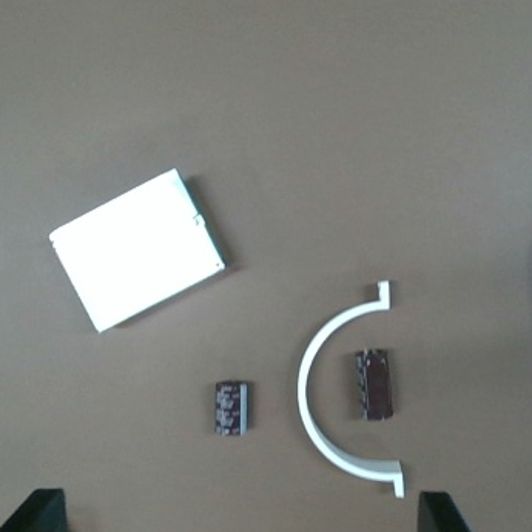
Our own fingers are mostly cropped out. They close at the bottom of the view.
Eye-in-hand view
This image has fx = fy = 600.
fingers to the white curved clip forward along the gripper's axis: 38.0 cm
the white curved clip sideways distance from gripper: 9.6 cm right
